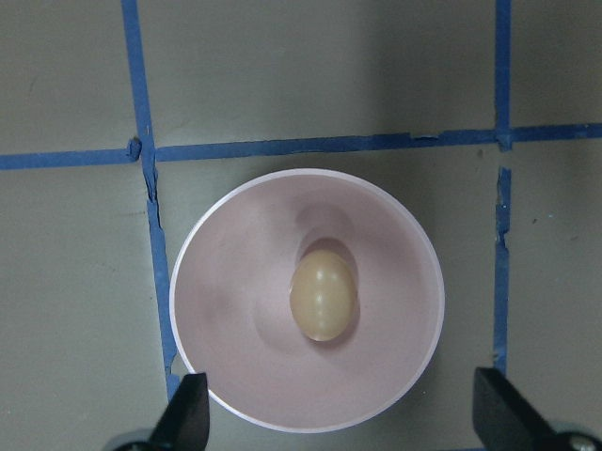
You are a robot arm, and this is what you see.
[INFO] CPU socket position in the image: CPU socket not found
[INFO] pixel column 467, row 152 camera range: 10.6 in
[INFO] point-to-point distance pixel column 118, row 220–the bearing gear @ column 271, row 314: Bearing gear not found
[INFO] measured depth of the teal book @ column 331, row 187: No teal book in view
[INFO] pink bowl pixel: column 235, row 281
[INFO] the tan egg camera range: 9.6 in
